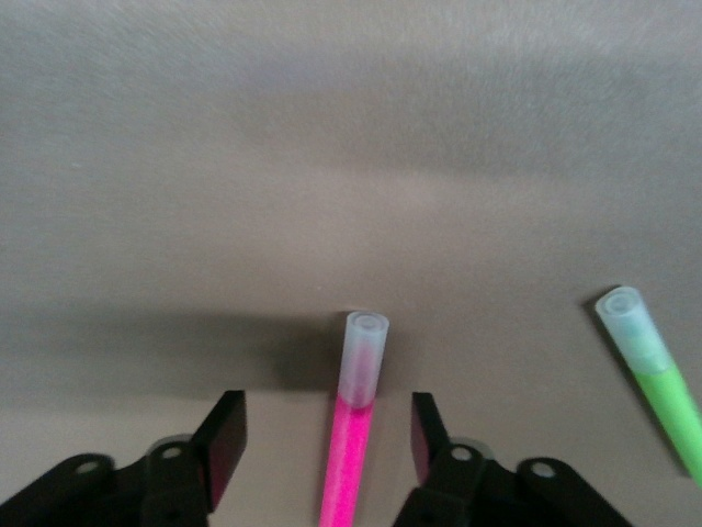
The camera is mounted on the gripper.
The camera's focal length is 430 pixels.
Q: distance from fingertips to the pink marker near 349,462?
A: 2.7 cm
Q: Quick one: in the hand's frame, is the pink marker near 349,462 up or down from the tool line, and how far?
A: 2.2 cm down
